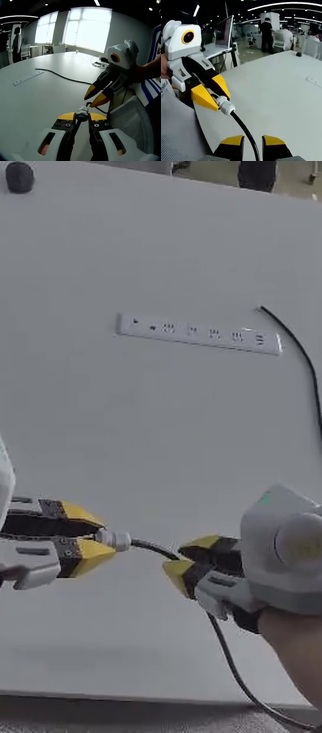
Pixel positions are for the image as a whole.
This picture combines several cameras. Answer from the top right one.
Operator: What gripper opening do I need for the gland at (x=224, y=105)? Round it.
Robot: 2 cm
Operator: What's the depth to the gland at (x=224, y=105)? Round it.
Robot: 11 cm
